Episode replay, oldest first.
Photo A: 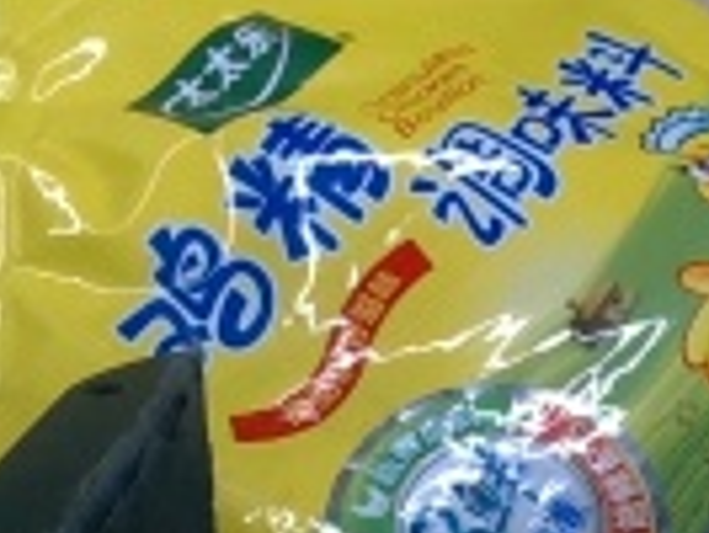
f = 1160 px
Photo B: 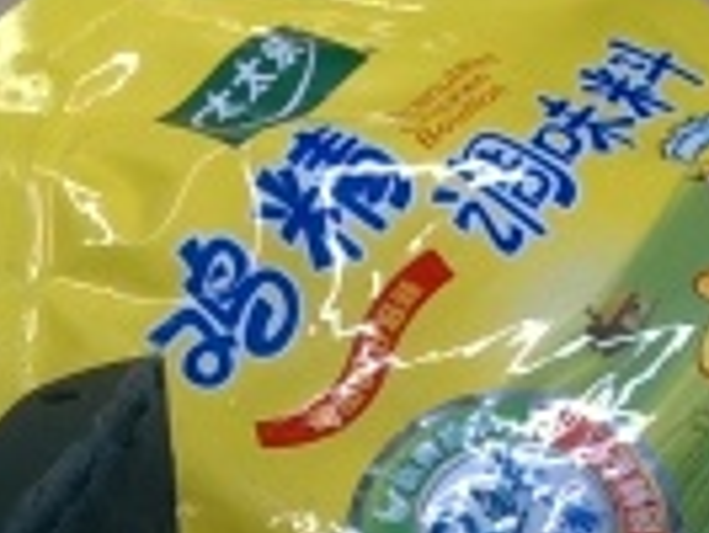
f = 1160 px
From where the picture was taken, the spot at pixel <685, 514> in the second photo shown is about 0.146m away.
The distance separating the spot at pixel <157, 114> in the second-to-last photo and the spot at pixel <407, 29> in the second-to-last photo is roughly 0.047m.
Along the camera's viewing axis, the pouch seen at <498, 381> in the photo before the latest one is 0.157m out.
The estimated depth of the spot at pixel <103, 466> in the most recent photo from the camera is 0.079m.
